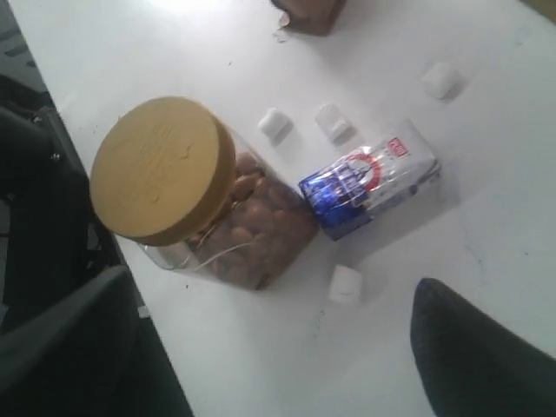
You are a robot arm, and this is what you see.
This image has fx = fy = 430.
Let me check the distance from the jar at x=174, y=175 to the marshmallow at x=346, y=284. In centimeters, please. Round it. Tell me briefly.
About 16 centimetres apart.
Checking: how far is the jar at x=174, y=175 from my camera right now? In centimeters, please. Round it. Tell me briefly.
Looks like 25 centimetres.
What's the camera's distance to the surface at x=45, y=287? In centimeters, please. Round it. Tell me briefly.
47 centimetres from the camera.
